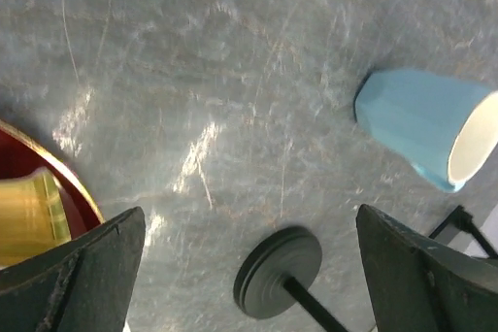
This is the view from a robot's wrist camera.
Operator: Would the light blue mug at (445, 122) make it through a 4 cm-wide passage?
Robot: Nope.
